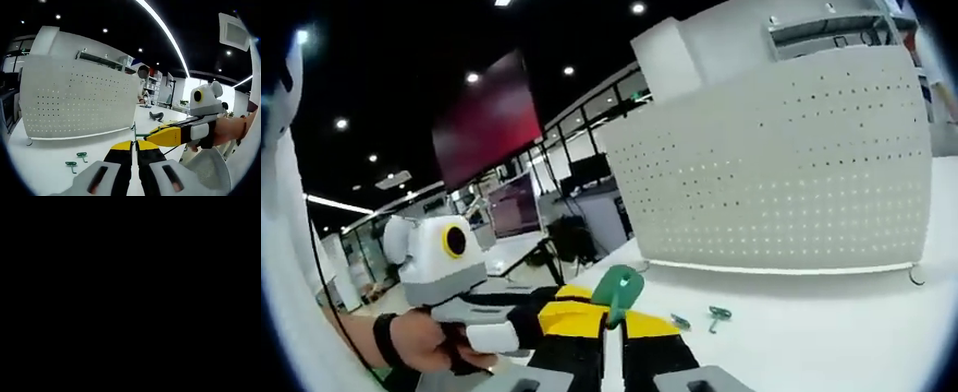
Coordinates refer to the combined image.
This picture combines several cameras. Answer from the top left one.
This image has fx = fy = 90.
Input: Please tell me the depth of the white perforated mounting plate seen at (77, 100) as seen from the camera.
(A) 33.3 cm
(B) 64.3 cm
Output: A
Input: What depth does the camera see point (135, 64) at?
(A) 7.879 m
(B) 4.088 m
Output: B
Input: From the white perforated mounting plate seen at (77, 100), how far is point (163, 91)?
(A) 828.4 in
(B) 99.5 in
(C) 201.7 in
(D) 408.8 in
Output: C
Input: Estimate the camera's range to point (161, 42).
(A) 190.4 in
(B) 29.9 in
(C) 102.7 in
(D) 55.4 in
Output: C
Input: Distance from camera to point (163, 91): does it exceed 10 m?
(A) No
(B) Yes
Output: A
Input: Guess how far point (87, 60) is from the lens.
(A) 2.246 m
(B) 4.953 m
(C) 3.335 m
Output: A
